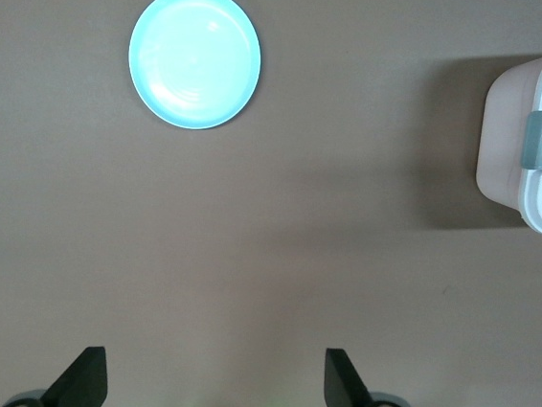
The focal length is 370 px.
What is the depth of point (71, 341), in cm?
65.9
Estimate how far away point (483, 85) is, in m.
0.545
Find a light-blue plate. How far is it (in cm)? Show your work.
Position in the image: (193, 47)
Opposite edges: (129, 62), (259, 62)
Apparent span = 259 - 129 = 130 px
Real span ~ 18.6 cm
Distance from the camera = focal length * real span / apparent span = 370 * 18.6 / 130 = 52.9 cm
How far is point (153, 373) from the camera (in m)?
0.675
